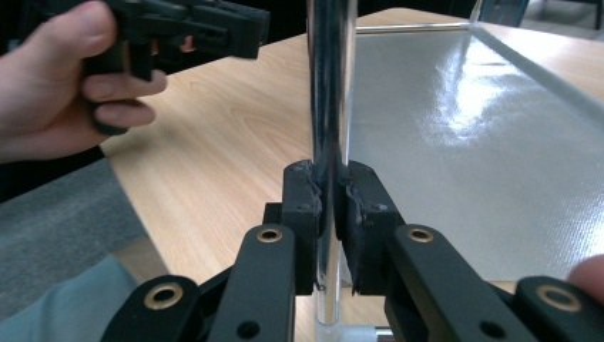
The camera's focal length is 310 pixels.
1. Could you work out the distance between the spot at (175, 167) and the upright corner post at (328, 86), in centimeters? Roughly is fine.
22 centimeters
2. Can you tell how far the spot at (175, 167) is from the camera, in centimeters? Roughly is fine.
26 centimeters
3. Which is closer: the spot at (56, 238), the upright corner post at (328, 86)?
The upright corner post at (328, 86)
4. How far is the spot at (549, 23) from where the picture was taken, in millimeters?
2573 millimeters
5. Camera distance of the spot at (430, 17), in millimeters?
567 millimeters
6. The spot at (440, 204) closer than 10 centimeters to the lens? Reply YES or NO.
NO
